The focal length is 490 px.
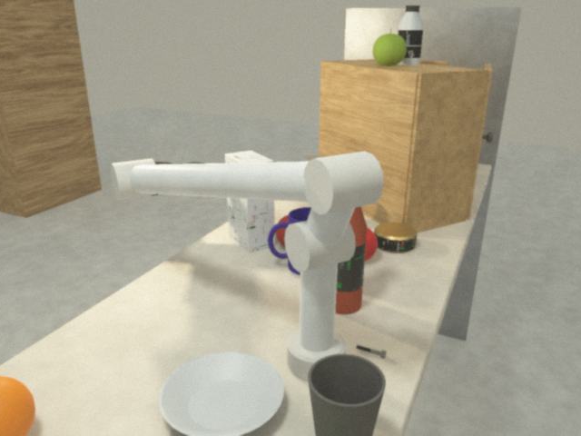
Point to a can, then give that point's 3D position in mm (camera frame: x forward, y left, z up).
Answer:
(396,237), at (939, -205, -38)

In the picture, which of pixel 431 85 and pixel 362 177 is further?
pixel 431 85

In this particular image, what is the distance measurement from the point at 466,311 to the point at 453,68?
1.030 metres

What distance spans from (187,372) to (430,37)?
4.275 ft

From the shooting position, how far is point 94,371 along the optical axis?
62.7 cm

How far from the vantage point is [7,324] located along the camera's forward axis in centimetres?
188.4

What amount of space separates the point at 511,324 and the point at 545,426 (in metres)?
0.531

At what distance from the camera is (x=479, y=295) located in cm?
210.1

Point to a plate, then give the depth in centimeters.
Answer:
(221, 394), 58.3 centimeters

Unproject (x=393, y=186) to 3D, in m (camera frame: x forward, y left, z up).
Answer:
(1.030, -0.219, 0.066)

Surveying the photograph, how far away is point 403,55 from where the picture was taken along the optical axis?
3.406ft

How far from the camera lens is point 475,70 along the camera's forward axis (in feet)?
3.192

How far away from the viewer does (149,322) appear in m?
0.731

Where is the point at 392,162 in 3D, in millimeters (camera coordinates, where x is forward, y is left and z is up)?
(1018, -214, 117)

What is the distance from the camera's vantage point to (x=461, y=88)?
0.968 metres

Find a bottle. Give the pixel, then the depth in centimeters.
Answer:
(411, 34), 106.7 centimeters

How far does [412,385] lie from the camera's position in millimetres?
605

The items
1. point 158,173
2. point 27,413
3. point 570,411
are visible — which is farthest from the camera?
point 570,411

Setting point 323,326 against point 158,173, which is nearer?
point 323,326

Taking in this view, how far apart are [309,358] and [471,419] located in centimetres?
107.7
